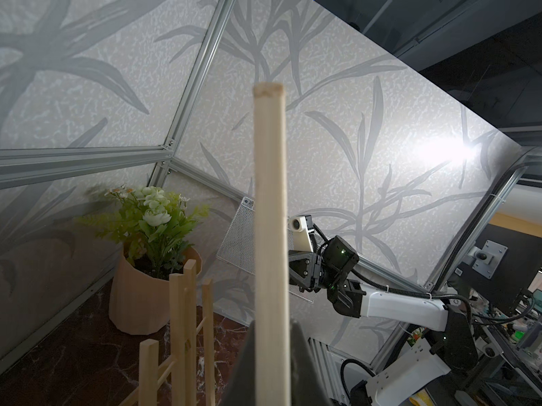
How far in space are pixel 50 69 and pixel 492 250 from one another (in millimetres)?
1197

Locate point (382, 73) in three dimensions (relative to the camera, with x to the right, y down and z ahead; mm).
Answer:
(345, -371, 688)

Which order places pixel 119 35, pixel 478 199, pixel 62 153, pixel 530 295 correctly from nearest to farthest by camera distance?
1. pixel 62 153
2. pixel 119 35
3. pixel 530 295
4. pixel 478 199

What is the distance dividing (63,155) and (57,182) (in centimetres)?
9.1

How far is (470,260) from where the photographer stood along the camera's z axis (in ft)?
2.612

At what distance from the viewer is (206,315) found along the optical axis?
0.371 meters

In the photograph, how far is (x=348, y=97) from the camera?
2.315 ft

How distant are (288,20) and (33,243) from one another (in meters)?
0.770

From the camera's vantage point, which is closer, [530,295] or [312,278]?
[312,278]

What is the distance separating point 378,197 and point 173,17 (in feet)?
2.410

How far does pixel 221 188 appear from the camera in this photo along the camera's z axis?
2.404ft

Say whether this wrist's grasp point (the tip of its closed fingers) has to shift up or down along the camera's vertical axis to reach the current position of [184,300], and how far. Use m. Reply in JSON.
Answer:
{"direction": "down", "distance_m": 0.067}

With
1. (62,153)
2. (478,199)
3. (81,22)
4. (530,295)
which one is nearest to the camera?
(81,22)

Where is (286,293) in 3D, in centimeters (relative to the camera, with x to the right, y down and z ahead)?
(0.4, 2.2, 6.1)

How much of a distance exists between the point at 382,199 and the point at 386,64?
399 mm

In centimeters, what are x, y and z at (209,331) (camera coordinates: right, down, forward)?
(-10.0, 19.9, 38.1)

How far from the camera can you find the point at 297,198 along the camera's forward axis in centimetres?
77.7

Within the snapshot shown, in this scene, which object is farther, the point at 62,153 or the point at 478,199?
the point at 478,199

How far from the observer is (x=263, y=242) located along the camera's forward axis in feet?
0.199

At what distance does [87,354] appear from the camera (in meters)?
0.495

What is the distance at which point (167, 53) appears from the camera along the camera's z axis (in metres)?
0.518

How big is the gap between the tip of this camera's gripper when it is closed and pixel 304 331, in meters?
0.912

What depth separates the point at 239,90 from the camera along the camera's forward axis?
0.697 metres

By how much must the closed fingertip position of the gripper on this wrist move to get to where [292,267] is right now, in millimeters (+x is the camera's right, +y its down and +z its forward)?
(42, 71, 363)

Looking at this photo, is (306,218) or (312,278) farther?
(306,218)

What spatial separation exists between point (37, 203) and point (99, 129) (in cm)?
15.1

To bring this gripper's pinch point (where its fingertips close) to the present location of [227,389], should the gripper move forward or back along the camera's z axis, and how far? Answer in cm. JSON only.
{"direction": "back", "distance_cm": 3.2}
